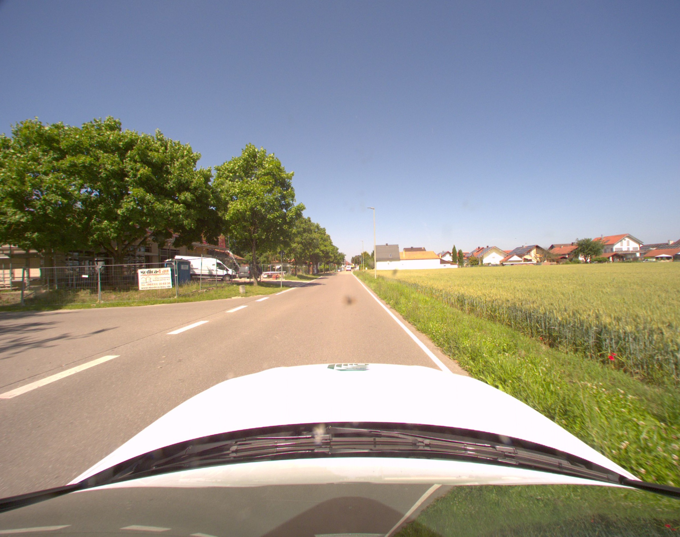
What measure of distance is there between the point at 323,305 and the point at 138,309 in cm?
767

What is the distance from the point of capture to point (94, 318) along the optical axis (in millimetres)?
8739

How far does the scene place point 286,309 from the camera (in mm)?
9622

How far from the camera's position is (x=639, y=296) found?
6.60 m

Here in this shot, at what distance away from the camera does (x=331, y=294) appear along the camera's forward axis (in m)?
14.7

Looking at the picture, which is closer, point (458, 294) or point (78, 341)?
point (78, 341)

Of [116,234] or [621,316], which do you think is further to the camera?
[116,234]

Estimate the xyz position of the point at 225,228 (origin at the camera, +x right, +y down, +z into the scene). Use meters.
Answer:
(-8.67, -2.77, 18.51)

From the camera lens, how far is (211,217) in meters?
18.7

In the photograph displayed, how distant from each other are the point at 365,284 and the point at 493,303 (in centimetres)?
1679

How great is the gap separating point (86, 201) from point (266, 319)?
13.1 m

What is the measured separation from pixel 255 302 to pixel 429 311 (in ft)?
26.8

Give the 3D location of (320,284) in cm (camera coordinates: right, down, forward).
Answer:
(-228, 167, 2419)

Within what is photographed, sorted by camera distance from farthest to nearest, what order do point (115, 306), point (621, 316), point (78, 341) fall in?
1. point (115, 306)
2. point (78, 341)
3. point (621, 316)

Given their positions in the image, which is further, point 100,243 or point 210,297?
point 100,243

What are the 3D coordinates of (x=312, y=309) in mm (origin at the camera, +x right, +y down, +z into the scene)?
(-1202, 1576, 9577)

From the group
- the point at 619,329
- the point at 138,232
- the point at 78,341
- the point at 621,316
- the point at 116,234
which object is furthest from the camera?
the point at 138,232

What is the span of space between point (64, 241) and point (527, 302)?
20651 millimetres

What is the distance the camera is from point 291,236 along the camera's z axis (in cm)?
1936

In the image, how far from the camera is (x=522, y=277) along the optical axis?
16.6 meters

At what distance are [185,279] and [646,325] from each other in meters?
21.2

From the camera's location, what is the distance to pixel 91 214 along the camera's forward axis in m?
14.1

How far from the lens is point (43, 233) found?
13159mm
